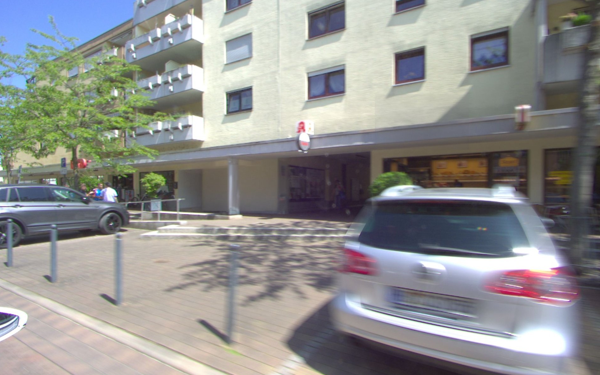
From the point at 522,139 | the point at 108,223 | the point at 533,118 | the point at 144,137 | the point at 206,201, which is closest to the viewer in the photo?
the point at 533,118

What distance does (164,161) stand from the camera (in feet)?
54.9

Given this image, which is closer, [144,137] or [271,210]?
[271,210]

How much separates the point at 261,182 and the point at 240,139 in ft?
8.46

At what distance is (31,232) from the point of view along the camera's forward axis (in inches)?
337

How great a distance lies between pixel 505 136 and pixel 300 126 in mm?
6962

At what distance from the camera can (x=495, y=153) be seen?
34.3ft

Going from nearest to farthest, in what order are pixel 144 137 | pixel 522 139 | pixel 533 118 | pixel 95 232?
pixel 533 118 → pixel 522 139 → pixel 95 232 → pixel 144 137

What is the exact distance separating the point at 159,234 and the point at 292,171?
8942mm

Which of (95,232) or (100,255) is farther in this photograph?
(95,232)

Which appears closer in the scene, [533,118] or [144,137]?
[533,118]

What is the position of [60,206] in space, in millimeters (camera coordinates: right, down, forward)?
(-7026, 545, 9136)

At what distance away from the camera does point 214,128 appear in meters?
17.7

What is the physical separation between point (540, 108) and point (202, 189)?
18.2m

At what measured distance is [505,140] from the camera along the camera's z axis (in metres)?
9.97

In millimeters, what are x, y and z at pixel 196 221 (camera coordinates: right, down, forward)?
(-4157, 1308, 12457)

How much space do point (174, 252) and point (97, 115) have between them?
30.6ft

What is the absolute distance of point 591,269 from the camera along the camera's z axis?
5.74 m

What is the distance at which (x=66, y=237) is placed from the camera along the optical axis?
999cm

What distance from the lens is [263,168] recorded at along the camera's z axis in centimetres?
1657

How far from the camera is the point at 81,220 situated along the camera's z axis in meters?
9.58

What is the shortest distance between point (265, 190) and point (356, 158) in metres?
5.86

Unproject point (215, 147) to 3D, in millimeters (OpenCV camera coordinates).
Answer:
(-3931, -1781, 14539)
